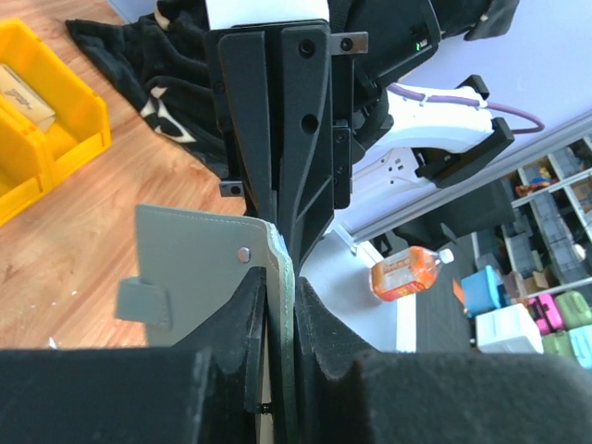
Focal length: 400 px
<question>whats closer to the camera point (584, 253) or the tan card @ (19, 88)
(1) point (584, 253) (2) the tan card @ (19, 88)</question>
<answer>2</answer>
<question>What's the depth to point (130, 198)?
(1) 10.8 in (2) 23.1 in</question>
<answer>2</answer>
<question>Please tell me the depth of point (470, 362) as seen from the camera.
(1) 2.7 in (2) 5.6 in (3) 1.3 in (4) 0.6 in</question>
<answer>3</answer>
